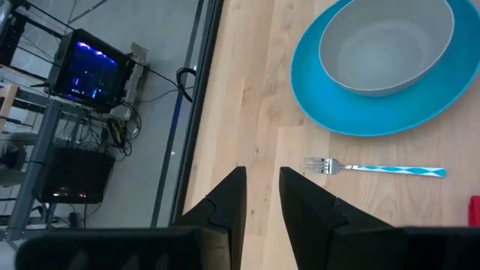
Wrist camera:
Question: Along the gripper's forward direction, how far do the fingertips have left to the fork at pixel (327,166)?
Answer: Around 0.245 meters.

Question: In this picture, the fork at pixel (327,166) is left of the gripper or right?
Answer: Right.

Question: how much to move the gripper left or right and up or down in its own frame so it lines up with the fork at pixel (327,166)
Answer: 0.123 meters to the right / 0.116 meters down.

